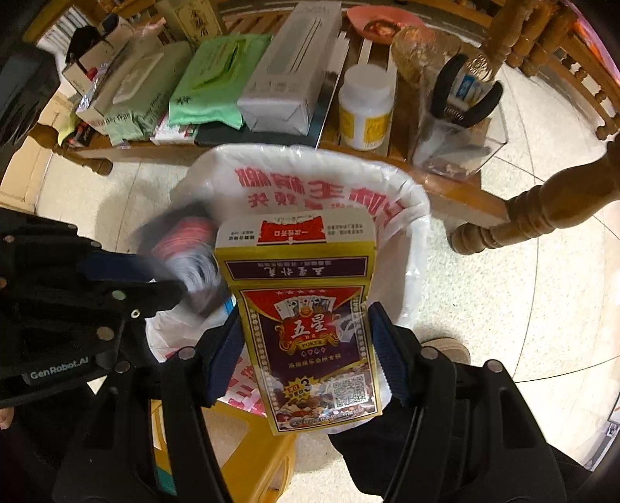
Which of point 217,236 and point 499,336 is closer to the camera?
point 217,236

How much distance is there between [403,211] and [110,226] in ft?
2.208

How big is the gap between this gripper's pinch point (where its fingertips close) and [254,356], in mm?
41

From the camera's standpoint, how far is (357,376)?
102 millimetres

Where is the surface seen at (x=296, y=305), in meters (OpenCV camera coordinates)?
(-0.006, 0.025, 0.104)

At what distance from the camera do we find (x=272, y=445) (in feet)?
0.877

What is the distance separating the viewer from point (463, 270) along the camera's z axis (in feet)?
1.216

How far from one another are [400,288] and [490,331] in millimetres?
366

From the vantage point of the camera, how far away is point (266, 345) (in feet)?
0.335

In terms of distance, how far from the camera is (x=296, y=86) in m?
0.179

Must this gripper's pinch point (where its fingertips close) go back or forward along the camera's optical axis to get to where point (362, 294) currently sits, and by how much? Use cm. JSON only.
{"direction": "back", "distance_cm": 2.6}

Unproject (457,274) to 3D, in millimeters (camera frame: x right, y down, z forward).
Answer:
(265, 47, 371)

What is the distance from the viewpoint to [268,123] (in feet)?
0.687

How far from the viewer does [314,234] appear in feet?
0.265

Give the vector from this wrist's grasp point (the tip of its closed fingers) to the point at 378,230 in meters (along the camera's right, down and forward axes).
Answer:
(0.066, -0.055, 0.099)

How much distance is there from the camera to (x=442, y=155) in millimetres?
190

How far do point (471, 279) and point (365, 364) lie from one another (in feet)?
1.240

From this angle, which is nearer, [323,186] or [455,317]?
[323,186]

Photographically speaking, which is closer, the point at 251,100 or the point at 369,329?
the point at 369,329

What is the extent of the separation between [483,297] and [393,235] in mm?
317

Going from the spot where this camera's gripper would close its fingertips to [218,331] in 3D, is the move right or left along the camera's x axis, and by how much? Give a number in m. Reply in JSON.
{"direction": "left", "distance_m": 0.040}

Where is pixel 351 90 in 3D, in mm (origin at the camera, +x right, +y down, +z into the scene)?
(33, -128, 159)

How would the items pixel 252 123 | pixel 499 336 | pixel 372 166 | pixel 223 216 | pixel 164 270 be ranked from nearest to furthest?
pixel 164 270 < pixel 372 166 < pixel 252 123 < pixel 223 216 < pixel 499 336

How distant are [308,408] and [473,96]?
288 mm

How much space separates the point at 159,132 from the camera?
24.8cm

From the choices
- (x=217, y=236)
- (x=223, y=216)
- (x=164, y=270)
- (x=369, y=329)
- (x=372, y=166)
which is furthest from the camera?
(x=223, y=216)

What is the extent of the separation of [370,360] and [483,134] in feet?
0.715
